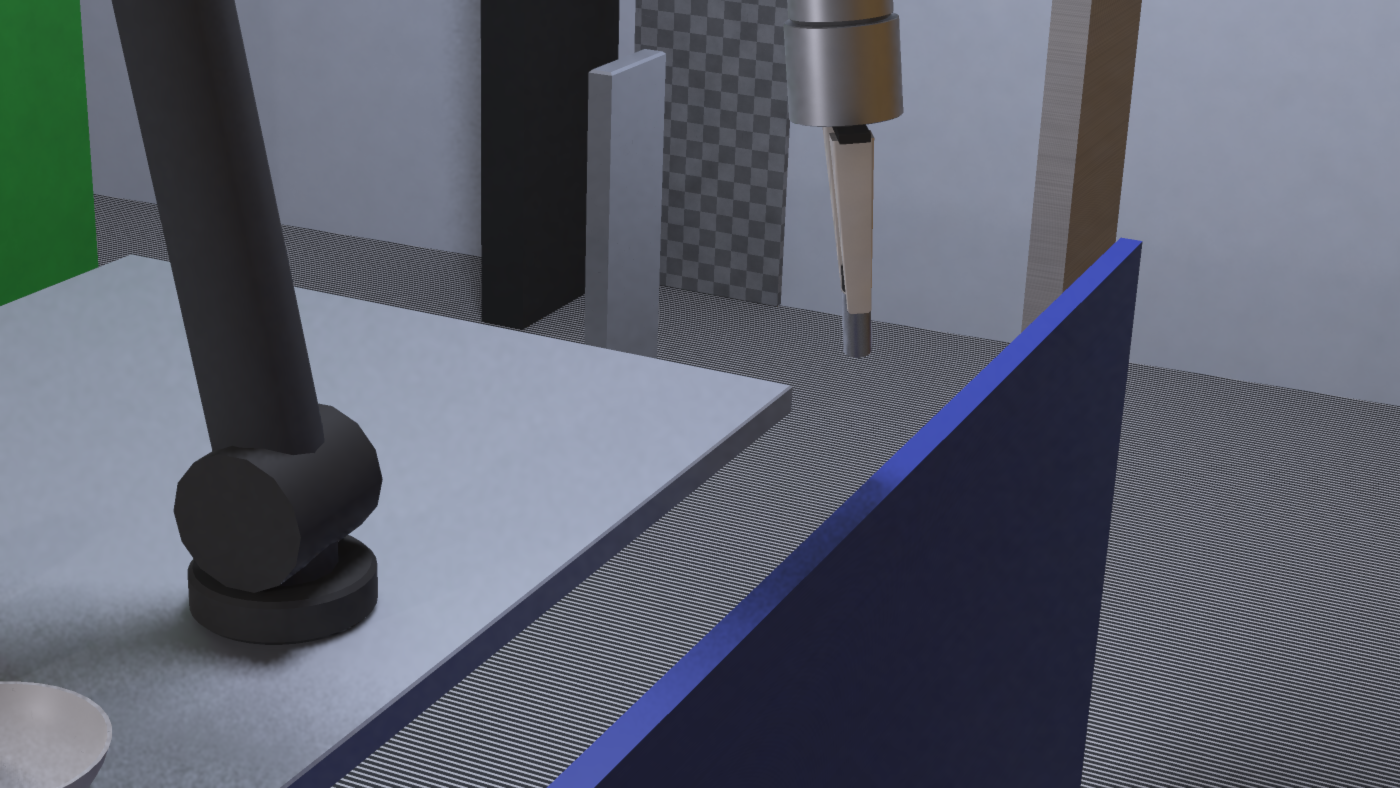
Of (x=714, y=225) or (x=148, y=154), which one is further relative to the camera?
(x=714, y=225)

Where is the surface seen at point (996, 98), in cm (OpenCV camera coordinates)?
(58.1, -57.9, 422.4)

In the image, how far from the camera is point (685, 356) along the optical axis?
4239mm

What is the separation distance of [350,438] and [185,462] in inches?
12.88

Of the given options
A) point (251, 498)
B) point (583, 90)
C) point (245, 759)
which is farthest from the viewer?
point (583, 90)

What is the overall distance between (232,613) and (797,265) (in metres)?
3.02

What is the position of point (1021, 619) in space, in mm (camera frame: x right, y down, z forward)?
(264, 185, 1766)

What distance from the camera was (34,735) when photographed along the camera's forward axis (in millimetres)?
1402

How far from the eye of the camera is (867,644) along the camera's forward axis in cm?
139.4

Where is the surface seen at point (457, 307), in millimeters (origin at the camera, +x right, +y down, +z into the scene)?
(-503, -179, 4465)

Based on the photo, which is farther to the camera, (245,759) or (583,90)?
(583,90)

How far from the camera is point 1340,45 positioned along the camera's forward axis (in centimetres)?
394.5

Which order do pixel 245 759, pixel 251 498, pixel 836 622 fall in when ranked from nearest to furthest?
pixel 836 622
pixel 245 759
pixel 251 498

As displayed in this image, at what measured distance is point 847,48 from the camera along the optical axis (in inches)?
50.81

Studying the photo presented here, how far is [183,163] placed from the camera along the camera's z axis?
1488 mm

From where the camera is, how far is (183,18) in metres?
1.46

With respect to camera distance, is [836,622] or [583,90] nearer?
[836,622]

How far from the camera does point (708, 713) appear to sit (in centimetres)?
115.7

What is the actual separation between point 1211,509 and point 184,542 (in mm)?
2404

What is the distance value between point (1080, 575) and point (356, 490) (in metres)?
0.69

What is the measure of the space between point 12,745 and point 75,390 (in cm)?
68.2

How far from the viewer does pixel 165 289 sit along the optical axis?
2.31 m

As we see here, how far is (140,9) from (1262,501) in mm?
2624
